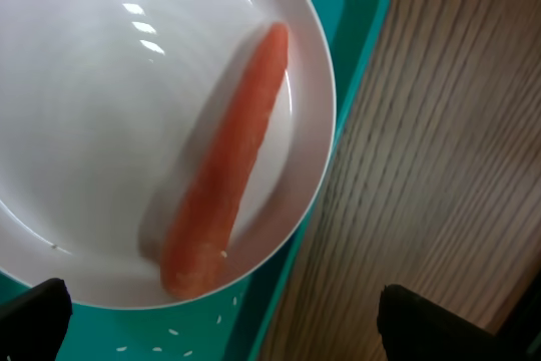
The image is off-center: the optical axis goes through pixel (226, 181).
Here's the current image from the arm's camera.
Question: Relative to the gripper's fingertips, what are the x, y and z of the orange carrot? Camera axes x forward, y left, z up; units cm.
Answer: (5.8, 1.1, 0.9)

